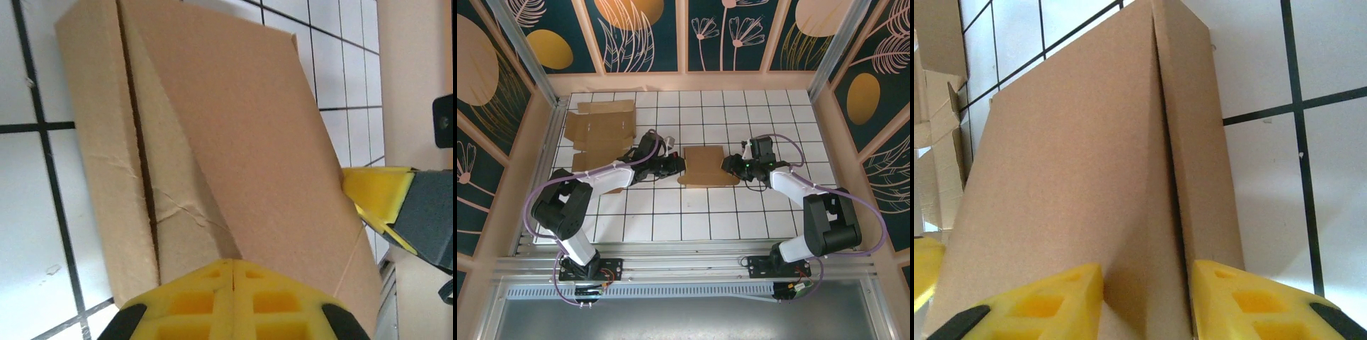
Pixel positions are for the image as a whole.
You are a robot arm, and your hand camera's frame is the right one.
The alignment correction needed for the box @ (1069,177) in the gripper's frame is 0.032m left and 0.018m up.
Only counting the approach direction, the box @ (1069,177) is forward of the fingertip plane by 0.037m.
